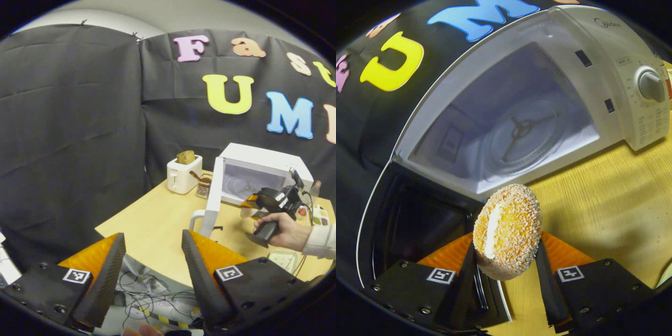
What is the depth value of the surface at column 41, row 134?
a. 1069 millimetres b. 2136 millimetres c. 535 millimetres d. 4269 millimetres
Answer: c.
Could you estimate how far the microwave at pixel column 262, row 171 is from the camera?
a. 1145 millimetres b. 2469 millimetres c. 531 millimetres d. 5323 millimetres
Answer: c.
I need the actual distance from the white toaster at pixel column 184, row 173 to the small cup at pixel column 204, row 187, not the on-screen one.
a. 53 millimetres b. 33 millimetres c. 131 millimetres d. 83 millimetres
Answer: c.
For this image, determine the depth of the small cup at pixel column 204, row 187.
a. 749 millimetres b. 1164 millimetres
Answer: a.
